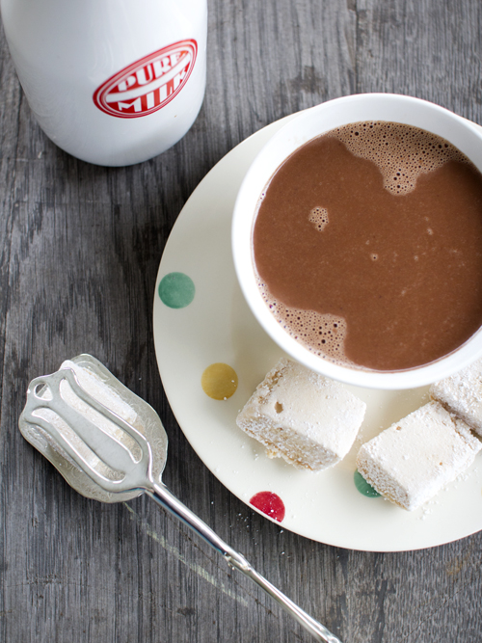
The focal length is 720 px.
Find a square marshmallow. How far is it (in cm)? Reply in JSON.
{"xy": [303, 416], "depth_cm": 28.1}
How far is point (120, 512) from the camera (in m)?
0.31
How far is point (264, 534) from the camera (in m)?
0.31
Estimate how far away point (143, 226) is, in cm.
31.3
